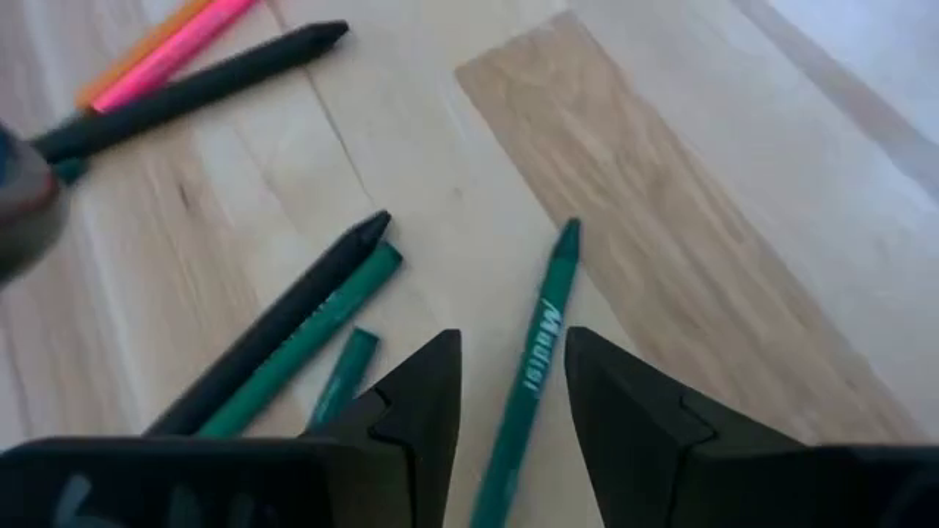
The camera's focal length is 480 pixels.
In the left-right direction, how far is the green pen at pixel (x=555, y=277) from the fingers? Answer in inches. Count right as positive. 0.5
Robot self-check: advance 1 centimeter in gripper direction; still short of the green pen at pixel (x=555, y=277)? Yep
